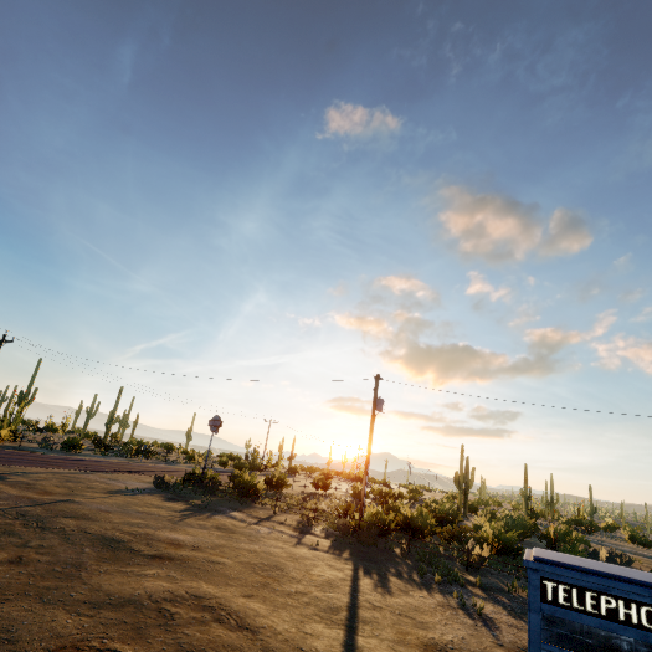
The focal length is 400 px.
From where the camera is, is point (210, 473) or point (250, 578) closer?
point (250, 578)

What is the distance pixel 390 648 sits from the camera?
24.6 feet

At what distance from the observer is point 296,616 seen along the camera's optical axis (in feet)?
26.4

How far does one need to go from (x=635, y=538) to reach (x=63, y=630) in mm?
70801

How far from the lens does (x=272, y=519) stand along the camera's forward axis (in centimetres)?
1919

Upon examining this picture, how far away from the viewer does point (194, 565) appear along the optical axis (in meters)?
9.91

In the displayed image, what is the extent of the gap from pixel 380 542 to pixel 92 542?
13571mm

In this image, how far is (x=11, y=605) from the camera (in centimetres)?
615

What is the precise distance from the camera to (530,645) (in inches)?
103

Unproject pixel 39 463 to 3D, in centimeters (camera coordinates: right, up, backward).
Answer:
(-1635, -804, -2143)

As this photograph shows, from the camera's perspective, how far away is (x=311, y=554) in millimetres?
13585

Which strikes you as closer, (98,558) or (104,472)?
(98,558)

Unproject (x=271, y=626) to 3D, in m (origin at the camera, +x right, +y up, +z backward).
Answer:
(-1.06, -5.77, -7.29)

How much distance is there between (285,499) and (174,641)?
24320 mm

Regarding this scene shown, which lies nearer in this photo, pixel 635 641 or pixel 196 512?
pixel 635 641

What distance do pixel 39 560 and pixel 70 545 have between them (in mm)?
1321

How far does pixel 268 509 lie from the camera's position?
73.3 feet

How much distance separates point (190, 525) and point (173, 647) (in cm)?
904

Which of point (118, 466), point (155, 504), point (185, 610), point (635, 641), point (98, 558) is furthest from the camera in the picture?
point (118, 466)

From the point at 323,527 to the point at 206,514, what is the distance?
5843mm

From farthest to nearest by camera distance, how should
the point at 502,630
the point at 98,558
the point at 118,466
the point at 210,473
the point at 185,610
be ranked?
the point at 118,466
the point at 210,473
the point at 502,630
the point at 98,558
the point at 185,610

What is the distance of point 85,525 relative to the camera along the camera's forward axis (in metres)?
11.2

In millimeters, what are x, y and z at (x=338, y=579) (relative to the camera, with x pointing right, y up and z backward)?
(326, -7538, -11416)
